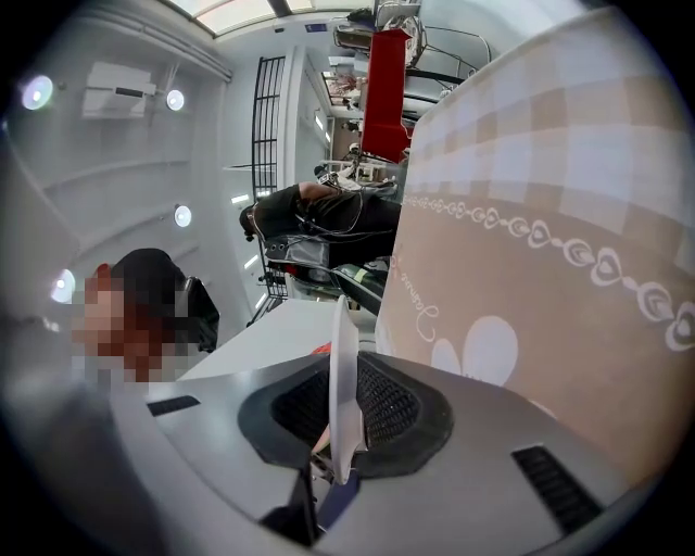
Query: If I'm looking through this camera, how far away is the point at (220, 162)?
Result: That's 3.823 m.
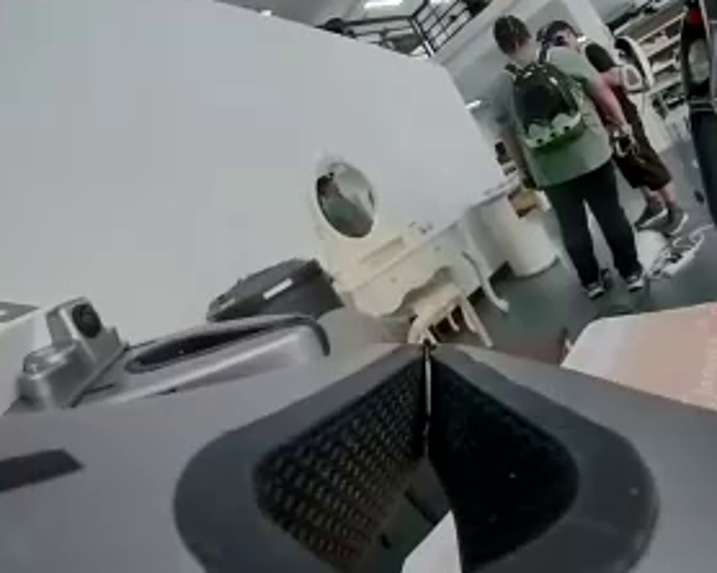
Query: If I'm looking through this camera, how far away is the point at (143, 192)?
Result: That's 2.192 m.
